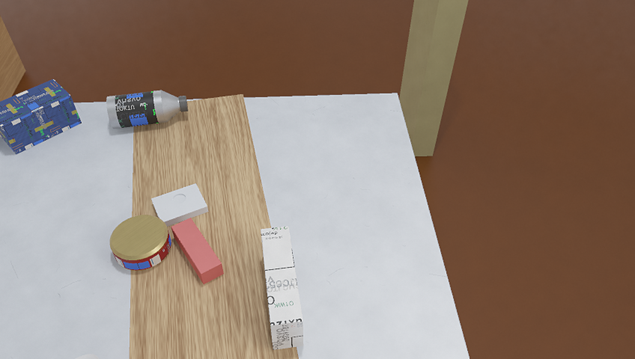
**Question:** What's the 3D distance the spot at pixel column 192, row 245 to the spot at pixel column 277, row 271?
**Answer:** ~6.1 in.

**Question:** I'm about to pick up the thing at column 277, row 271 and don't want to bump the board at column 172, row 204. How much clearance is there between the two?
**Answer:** ~5.1 in.

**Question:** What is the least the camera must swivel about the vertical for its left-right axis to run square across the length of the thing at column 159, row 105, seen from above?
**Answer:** ~77°.

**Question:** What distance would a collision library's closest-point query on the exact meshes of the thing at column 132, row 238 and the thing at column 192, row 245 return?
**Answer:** ~0.2 in.

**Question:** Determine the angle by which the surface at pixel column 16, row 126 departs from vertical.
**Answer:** ~0°.

